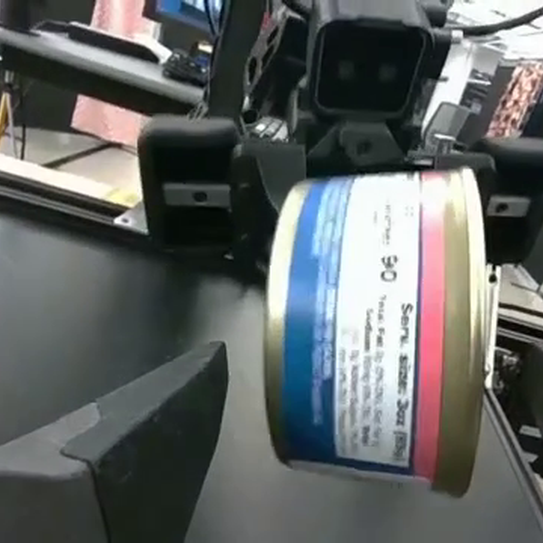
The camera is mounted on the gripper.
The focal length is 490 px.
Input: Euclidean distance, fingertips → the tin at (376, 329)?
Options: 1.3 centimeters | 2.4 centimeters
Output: 1.3 centimeters
